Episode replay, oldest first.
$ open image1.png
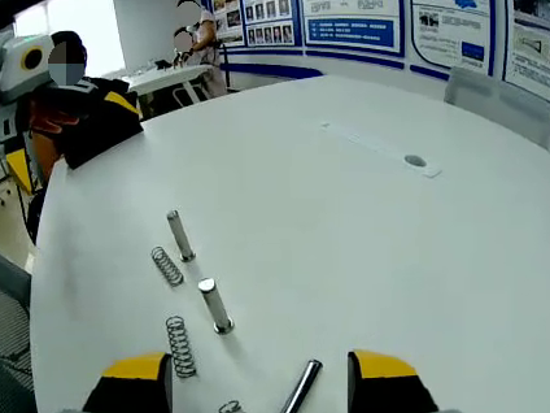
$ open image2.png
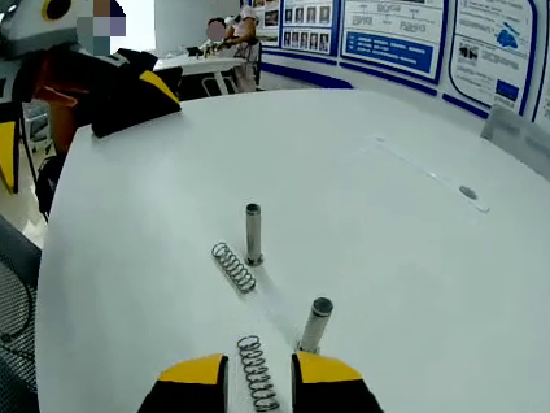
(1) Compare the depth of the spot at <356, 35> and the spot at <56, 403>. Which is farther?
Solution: spot at <356, 35>
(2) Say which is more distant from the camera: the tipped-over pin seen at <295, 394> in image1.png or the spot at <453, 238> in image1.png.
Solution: spot at <453, 238> in image1.png
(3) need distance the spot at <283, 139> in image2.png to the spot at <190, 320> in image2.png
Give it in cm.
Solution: 37.6
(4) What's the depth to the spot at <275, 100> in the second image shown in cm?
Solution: 74.8
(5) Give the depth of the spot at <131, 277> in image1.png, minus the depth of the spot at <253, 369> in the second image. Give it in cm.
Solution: 10.1
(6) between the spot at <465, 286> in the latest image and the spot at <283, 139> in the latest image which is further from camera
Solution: spot at <283, 139> in the latest image
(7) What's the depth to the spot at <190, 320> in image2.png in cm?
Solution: 18.5
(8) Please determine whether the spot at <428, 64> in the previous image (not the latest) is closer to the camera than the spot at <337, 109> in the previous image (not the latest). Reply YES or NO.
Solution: NO
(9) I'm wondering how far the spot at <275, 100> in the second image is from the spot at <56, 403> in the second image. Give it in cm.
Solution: 79.4
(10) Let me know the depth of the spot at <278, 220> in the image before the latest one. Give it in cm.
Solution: 31.6
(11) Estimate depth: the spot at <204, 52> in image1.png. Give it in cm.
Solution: 224.5
